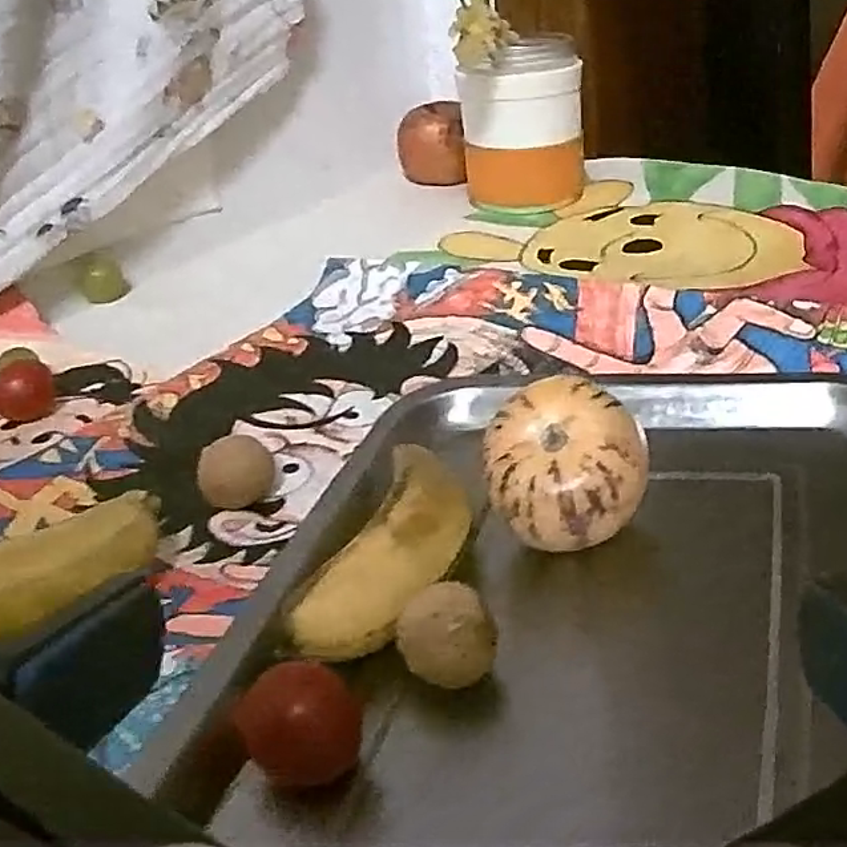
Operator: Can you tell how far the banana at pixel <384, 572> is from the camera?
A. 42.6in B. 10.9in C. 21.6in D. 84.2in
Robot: B.
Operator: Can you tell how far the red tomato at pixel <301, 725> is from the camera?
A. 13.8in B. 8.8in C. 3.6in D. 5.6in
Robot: B.
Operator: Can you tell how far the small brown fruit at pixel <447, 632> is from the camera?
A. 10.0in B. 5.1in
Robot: A.
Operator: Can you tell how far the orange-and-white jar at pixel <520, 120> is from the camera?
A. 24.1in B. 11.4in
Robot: A.
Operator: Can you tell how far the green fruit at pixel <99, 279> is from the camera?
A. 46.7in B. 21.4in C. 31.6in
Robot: B.
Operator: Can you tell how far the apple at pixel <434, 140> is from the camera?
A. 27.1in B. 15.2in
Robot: A.
